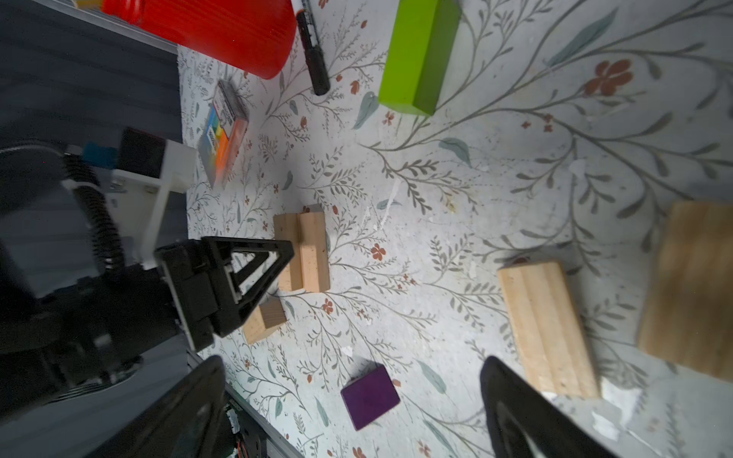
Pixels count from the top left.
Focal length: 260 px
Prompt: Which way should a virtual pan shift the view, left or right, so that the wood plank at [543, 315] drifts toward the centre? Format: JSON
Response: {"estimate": "right"}

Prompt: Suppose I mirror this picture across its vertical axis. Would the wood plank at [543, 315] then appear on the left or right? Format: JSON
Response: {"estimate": "left"}

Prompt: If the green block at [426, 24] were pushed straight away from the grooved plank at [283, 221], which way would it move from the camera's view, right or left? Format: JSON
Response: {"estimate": "right"}

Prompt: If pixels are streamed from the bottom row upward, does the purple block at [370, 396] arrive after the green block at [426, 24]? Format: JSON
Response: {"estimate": "no"}

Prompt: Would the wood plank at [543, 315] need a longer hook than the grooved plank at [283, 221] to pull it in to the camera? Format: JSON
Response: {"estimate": "no"}

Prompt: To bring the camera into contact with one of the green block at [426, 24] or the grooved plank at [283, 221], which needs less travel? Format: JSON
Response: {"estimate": "the green block"}

